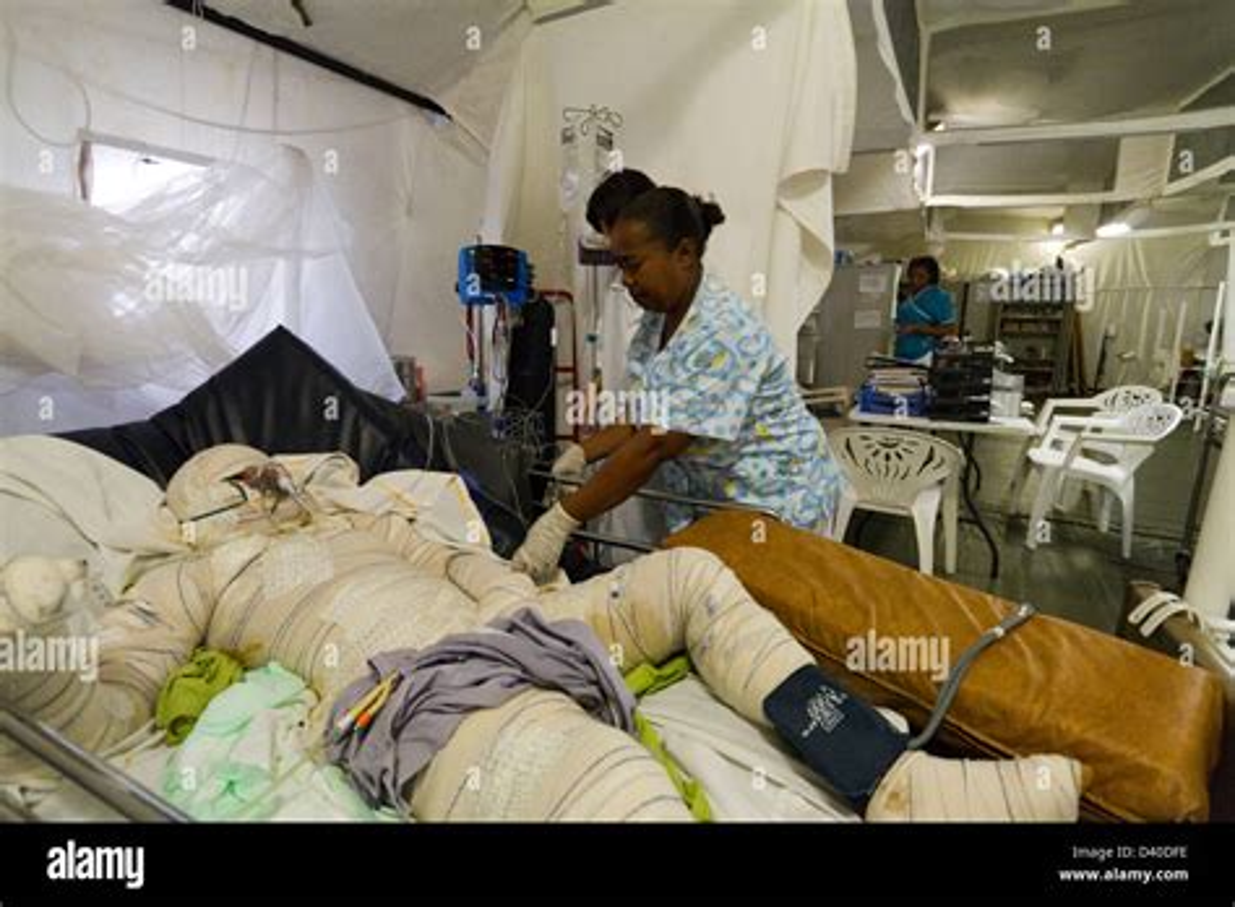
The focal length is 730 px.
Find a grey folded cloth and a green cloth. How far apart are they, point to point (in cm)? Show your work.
Grey folded cloth: pixel (467, 691), depth ≈ 98.8 cm
Green cloth: pixel (259, 759), depth ≈ 104.0 cm
Difference across the image ≈ 32.6 cm
Depth difference = 104.0 - 98.8 = 5.2 cm
Straight-line distance = sqrt(difference across the image^2 + depth difference^2) = sqrt(32.6^2 + 5.2^2) = 33.0 cm
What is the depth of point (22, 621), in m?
0.910
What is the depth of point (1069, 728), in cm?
94.5
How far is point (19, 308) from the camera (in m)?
1.537
